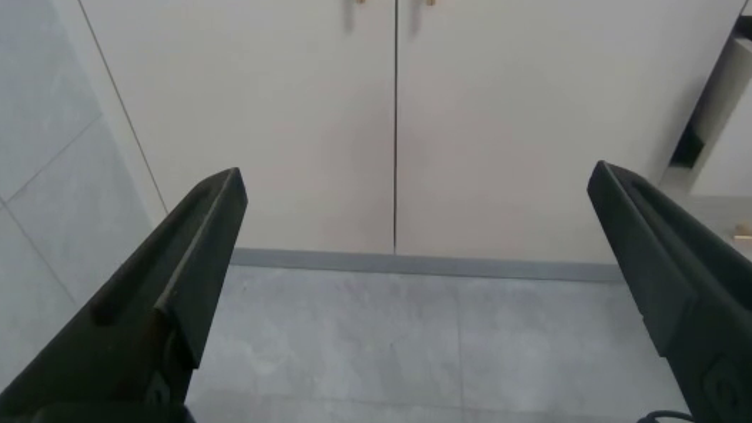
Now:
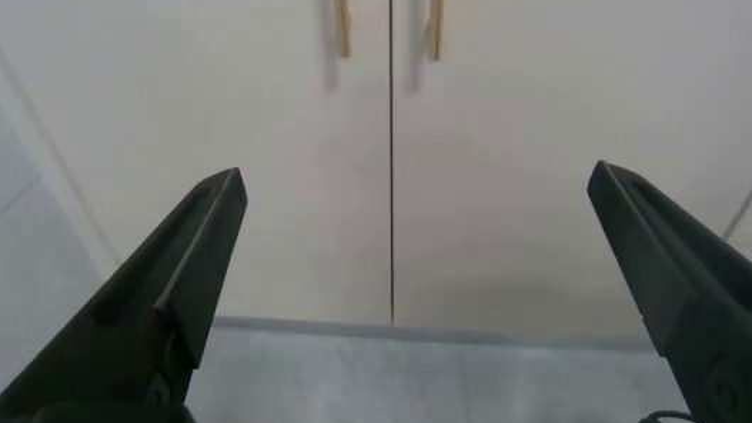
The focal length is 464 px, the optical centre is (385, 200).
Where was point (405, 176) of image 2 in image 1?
[407, 108]
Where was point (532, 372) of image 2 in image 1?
[516, 298]
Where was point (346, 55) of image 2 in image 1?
[360, 1]
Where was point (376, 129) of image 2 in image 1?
[383, 66]
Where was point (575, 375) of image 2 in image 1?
[553, 300]
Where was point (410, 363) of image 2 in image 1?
[409, 292]
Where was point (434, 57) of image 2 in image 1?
[431, 4]
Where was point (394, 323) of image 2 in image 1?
[396, 251]
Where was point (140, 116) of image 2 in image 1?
[191, 56]
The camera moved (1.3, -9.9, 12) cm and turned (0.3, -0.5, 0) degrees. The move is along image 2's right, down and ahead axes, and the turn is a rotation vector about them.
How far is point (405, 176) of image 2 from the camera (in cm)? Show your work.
Same point in image 1: (407, 108)
Lens distortion: small
Without the rotation = (407, 108) rotated by (-0.3, 0.5, 0) degrees = (411, 110)
Parallax in y = 110 − 176 = -66 px
Pixels from centre = 110 − 200 = -90 px
Depth = (focal length × move down − pixels from centre × move ahead) ÷ parallax = (464 × (-9.9) − (-90) × 12) ÷ (-66) = (-4593.6 − (-1080)) ÷ (-66) = -3513.6 ÷ (-66) = 53.2 cm
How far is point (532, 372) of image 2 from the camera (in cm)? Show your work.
Same point in image 1: (516, 298)
Lens distortion: small
Without the rotation = (516, 298) rotated by (-0.3, 0.5, 0) degrees = (521, 301)
Parallax in y = 301 − 372 = -71 px
Pixels from centre = 301 − 200 = 101 px
Depth = (focal length × move down − pixels from centre × move ahead) ÷ parallax = (464 × (-9.9) − 101 × 12) ÷ (-71) = (-4593.6 − 1212) ÷ (-71) = -5805.6 ÷ (-71) = 81.8 cm
